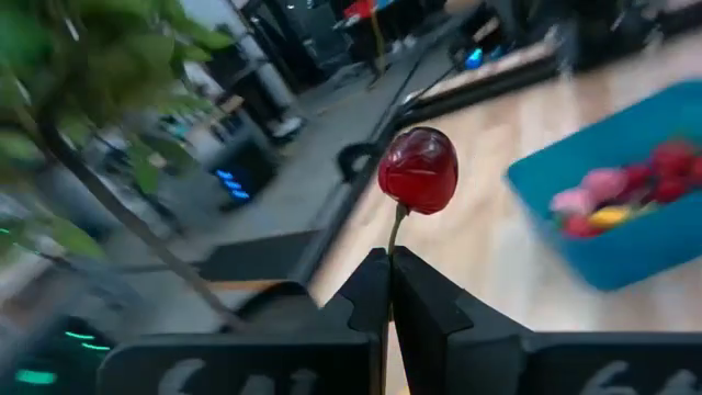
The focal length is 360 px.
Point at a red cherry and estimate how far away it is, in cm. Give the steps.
Position in the image: (418, 169)
Edges: (401, 202), (443, 135)
Size in pixels = sqrt((443 - 401)^2 + (202 - 135)^2) = 79 px
Actual size: about 2.4 cm
Distance from the camera = focal length * actual size / size in pixels = 360 * 2.4 / 79 = 10.9 cm
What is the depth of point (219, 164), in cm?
324.8
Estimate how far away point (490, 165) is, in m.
0.481
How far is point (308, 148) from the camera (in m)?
3.824
